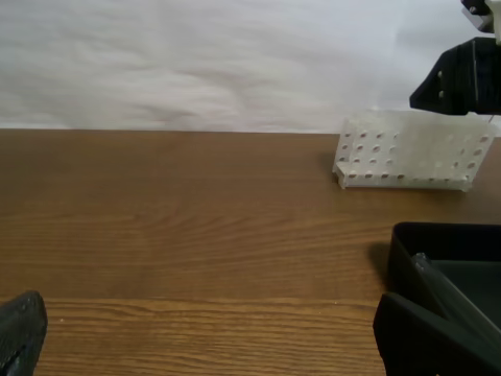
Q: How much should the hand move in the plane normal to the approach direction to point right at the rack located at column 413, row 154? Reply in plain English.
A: Move the gripper 0.249 m right and 0.083 m down.
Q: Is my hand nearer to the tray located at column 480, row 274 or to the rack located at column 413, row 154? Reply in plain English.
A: It would be the tray.
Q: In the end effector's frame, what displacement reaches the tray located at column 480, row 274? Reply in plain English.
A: Measured from the fingertips in the end effector's frame, the tray located at column 480, row 274 lies 0.254 m right, 0.146 m down and 0.202 m forward.
